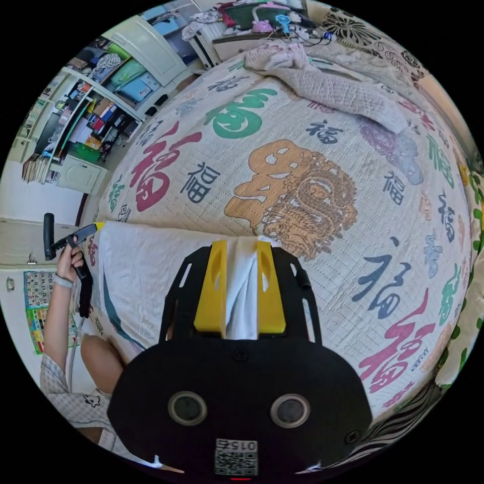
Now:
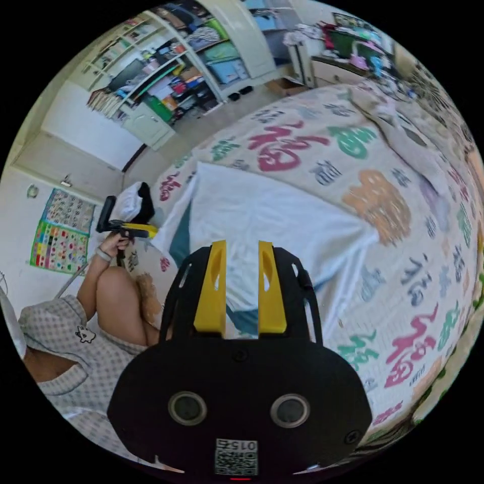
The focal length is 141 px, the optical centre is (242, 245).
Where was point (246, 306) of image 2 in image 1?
hidden
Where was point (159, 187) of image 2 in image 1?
[87, 252]
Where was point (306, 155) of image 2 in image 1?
[176, 169]
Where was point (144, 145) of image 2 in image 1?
[85, 194]
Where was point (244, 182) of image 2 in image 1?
[129, 232]
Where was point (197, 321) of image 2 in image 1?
on the gripper
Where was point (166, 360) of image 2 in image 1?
on the gripper
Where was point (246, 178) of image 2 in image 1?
[130, 226]
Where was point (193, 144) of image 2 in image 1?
hidden
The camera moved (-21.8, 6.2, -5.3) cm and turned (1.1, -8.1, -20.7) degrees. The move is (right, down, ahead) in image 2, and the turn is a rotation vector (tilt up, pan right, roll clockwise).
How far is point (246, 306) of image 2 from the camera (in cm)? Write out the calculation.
Same point in image 1: hidden, so can't triangulate
Depth: about 31.2 cm
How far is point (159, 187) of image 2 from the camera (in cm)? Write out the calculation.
Same point in image 1: (87, 252)
Lens distortion: too large to triangulate
Depth: about 53.6 cm
